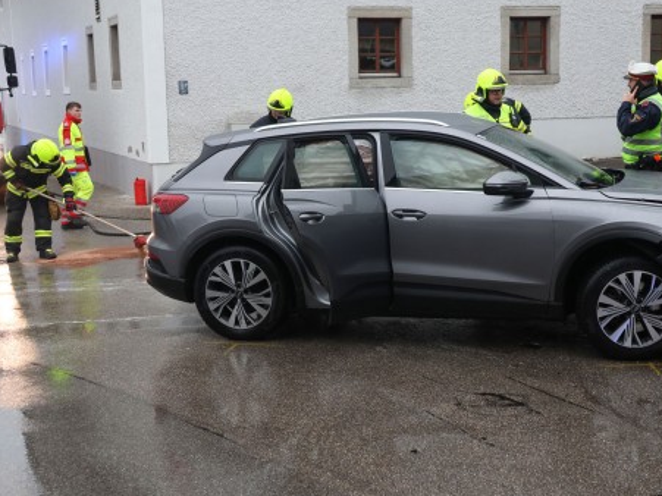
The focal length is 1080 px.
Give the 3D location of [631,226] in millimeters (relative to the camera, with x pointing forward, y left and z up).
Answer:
(6481, -1829, 129)

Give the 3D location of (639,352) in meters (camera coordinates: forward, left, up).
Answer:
(6.62, -1.91, -0.65)

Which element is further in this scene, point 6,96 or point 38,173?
point 6,96

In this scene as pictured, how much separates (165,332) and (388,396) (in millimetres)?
2477

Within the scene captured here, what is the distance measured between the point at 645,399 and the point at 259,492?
2381mm

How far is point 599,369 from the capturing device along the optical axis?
259 inches

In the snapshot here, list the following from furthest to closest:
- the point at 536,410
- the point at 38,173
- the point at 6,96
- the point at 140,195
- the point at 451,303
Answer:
the point at 6,96
the point at 140,195
the point at 38,173
the point at 451,303
the point at 536,410

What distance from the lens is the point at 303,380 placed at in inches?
259

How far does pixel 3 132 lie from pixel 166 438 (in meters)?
14.4

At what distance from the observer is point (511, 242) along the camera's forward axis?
6780 millimetres

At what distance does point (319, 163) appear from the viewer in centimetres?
744

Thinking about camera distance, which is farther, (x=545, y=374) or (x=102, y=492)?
(x=545, y=374)

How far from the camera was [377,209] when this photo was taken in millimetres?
7123

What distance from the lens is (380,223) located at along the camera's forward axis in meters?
7.11

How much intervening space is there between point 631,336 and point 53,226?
412 inches

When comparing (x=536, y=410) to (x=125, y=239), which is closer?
(x=536, y=410)

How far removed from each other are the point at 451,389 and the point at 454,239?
1.10 m

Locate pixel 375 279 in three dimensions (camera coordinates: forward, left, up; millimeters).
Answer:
(7138, -293, -209)

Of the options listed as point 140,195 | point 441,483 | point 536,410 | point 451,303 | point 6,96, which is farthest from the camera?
point 6,96

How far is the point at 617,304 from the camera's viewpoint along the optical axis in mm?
6611

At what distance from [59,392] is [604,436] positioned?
3200 millimetres

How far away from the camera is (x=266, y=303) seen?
7493 mm

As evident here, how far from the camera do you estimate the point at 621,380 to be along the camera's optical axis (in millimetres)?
6299
